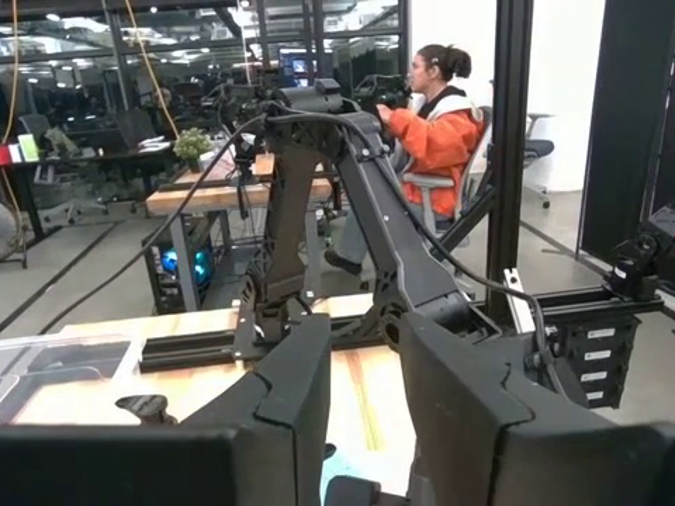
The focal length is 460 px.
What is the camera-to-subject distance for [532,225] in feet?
11.65

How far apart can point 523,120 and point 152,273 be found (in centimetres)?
238.0

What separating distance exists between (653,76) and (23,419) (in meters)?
2.77

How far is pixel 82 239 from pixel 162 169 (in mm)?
1141

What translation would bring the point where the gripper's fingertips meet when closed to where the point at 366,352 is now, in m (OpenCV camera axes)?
(0.036, 0.132, 0.588)

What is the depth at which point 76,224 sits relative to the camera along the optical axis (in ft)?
14.45

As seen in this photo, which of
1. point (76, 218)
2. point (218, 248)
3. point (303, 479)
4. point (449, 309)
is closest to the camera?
point (303, 479)

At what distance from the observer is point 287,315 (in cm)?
70.5

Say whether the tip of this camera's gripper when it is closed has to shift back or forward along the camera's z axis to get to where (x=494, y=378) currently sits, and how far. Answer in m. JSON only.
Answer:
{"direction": "back", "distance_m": 0.037}

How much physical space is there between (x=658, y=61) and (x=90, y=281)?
141.63 inches

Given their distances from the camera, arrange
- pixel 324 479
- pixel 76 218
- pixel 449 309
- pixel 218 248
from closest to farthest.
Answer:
pixel 449 309, pixel 324 479, pixel 218 248, pixel 76 218

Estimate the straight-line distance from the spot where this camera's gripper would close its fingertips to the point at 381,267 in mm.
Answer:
294

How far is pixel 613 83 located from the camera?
97.46 inches

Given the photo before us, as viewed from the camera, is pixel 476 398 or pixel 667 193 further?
pixel 667 193

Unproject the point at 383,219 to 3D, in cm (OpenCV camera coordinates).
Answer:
(4.0, -2.9, 40.4)

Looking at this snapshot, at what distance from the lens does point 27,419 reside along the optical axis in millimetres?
546

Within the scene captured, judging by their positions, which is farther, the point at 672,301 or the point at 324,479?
the point at 672,301

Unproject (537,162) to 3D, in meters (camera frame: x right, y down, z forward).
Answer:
(1.637, -0.742, 3.757)

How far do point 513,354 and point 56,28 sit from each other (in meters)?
4.72

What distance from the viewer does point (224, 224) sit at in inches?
116.98

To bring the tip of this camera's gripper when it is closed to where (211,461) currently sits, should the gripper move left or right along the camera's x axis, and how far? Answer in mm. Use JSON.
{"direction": "left", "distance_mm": 17}

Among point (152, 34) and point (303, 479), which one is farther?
point (152, 34)

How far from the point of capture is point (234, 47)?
398.7 cm

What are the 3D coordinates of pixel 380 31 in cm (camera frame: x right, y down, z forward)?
(36.0, -187.1, 385.6)

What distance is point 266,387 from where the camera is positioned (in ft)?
0.22

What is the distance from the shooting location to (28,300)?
2.92m

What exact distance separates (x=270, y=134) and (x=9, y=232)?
3859 mm
